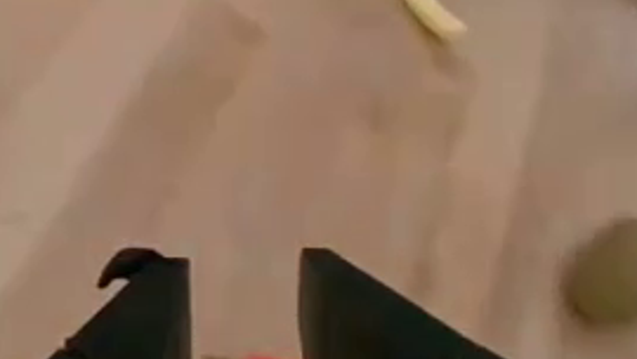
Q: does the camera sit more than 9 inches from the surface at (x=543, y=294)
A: yes
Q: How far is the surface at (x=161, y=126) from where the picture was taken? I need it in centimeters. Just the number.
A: 41.0
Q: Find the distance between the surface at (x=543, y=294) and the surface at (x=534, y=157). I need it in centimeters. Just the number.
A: 9.7
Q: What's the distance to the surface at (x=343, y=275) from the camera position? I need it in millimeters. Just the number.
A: 98
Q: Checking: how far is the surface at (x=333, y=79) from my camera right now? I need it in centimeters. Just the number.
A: 48.5
